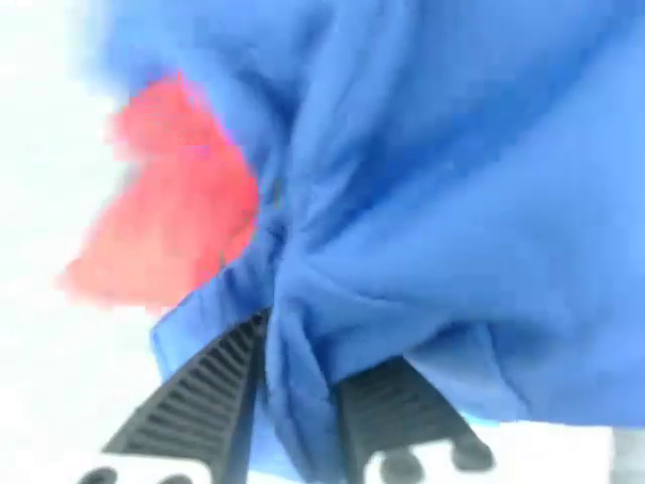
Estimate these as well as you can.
Question: For pixel (x=83, y=426) and pixel (x=171, y=388), which is farther from the camera? Answer in JSON.
Answer: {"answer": "pixel (x=83, y=426)"}

Question: How much distance separates the camera from pixel (x=419, y=407)? (in inches) Answer in JSON.
Answer: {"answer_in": 3.5}

Question: Compute the depth of pixel (x=113, y=392) in camera coordinates. (in inches) Answer in JSON.
Answer: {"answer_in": 8.9}

Question: Please report the distance between the lens and pixel (x=90, y=128). (in inches) Answer in JSON.
Answer: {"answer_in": 8.0}

Question: i need the depth for pixel (x=19, y=168)
(in inches) Answer in JSON.
Answer: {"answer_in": 8.1}

